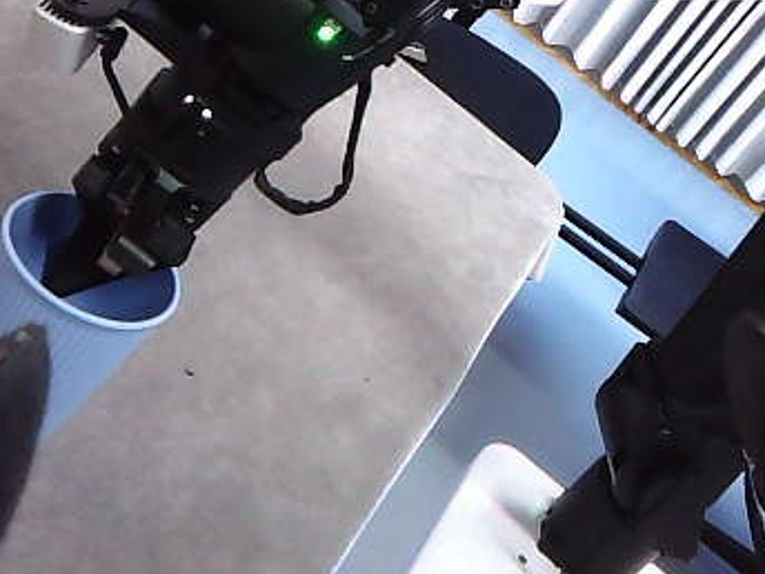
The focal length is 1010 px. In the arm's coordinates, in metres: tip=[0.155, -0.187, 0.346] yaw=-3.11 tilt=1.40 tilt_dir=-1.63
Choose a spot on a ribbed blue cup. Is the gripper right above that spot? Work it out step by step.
Ribbed blue cup: at (94, 325)
Spot straight below the gripper: below the picture
Gap right in the picture ≈ -0.018 m
Gap up in the picture ≈ 0.201 m
Picture right, in the arm's axes = (cos(yaw), sin(yaw)) = (cos(-3.11), sin(-3.11)) = (-1.000, -0.032)
Picture up, in the arm's axes = (-sin(yaw), cos(yaw)) = (0.032, -1.000)
Move = gap right × picture right + gap up × picture up = -0.018 × (-1.000, -0.032) + 0.201 × (0.032, -1.000) = (0.024, -0.200) m
New position = tip + move = (0.155, -0.187) + (0.024, -0.200) = (0.179, -0.387) m
Distance to move = √(0.024² + (-0.200)²) = 0.201 m
Lined up (within 0.02 m)? 0.201 ≥ 0.02, so no
